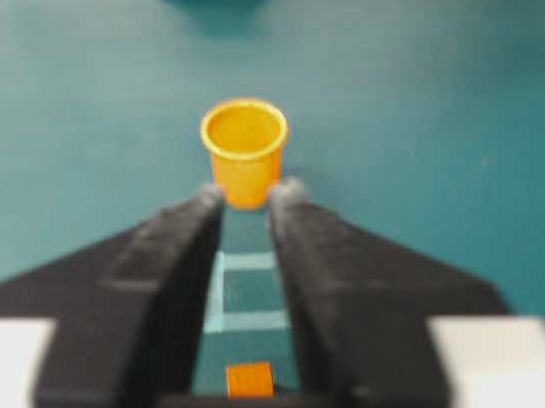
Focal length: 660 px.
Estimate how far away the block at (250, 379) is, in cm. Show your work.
True size ≈ 2.5 cm
Endpoints: (227, 381), (272, 379)
Size in the image = sqrt((272 - 227)^2 + (381 - 379)^2) = 45 px
Distance from the camera = focal length * true size / size in the image = 660 * 2.5 / 45 = 36.7 cm
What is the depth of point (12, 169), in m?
0.508
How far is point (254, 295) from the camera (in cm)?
42.4
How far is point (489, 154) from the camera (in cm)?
51.0
